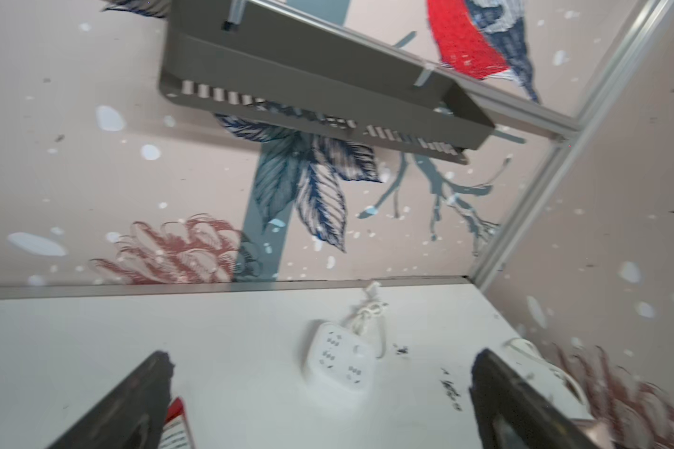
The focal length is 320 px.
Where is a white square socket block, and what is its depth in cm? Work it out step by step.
Position in the image: (338, 365)
Opposite edges: (307, 354), (373, 379)
Size in pixels = √((373 - 307)² + (379 - 354)²) = 71 px
Actual size ≈ 10.1 cm
Depth = focal length × actual size / size in pixels = 320 × 10.1 / 71 = 45.5 cm
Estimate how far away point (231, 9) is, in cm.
34.7
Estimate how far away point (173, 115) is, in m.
0.435
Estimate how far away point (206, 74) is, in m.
0.266
